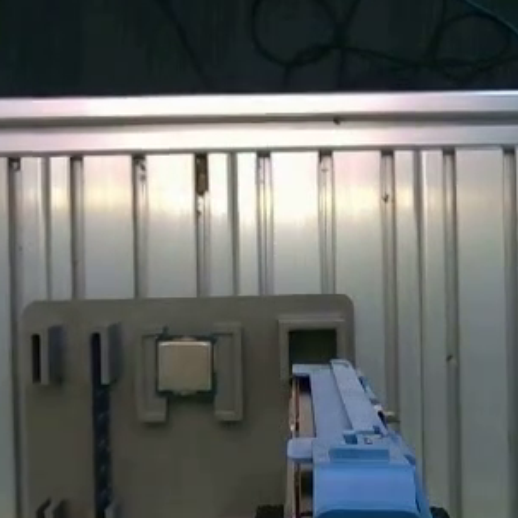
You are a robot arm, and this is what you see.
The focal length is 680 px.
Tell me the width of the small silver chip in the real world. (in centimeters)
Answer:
3.2cm
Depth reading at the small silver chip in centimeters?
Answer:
41.4cm
